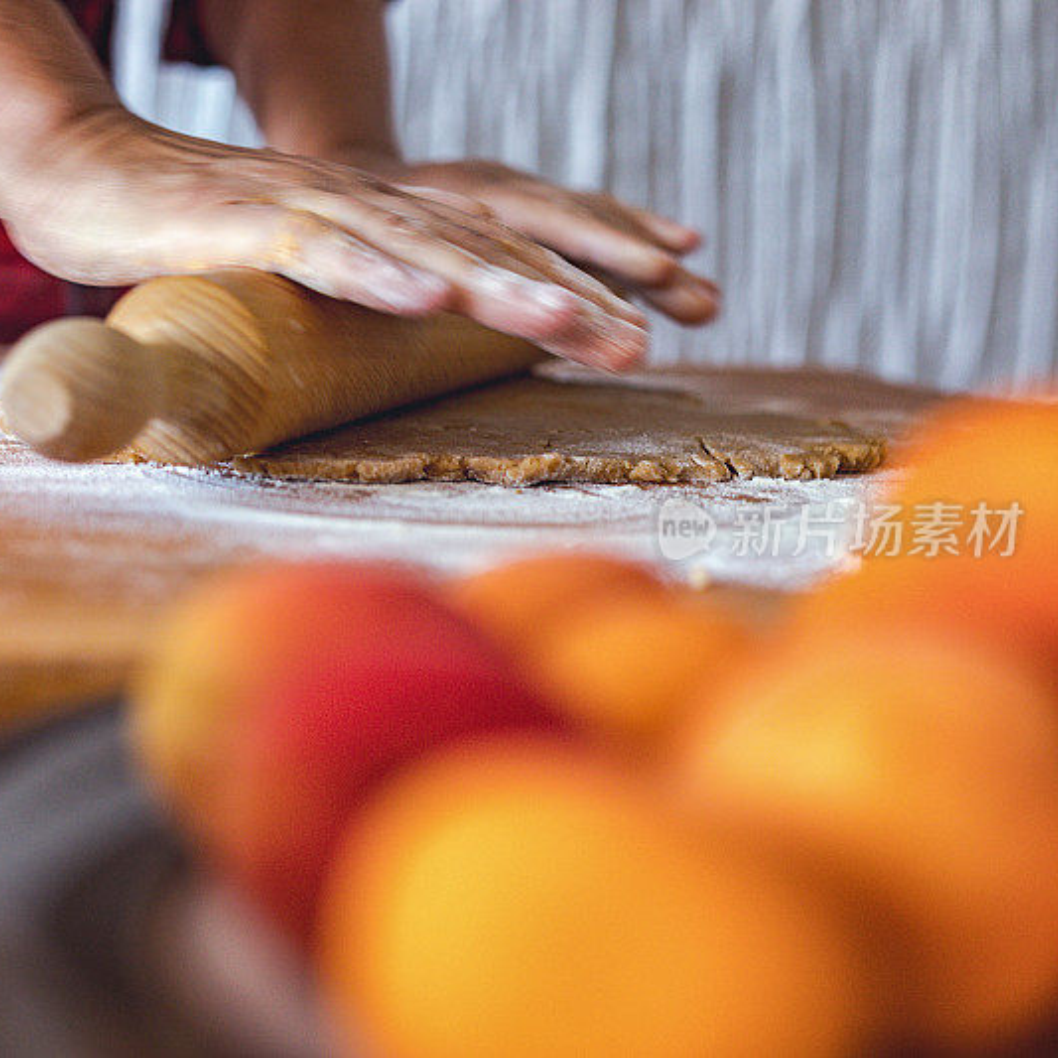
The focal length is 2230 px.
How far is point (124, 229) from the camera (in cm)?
92.7
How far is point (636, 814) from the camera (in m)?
0.40
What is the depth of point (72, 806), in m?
0.45
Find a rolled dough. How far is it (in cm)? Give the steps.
Position in the image: (606, 431)
Edges: (237, 461), (898, 413)
Apparent size = √((898 - 237)² + (461 - 413)²) = 663 px
Actual size ≈ 28.2 cm
Depth = focal length · actual size / apparent size = 2230 · 28.2 / 663 = 94.9 cm
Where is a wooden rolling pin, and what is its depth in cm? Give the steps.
Position in the image: (231, 370)
Edges: (0, 390), (544, 354)
Apparent size = √((544 - 0)² + (390 - 354)²) = 545 px
Actual size ≈ 20.2 cm
Depth = focal length · actual size / apparent size = 2230 · 20.2 / 545 = 82.7 cm
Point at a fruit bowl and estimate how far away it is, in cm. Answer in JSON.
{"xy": [66, 922], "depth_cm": 42.3}
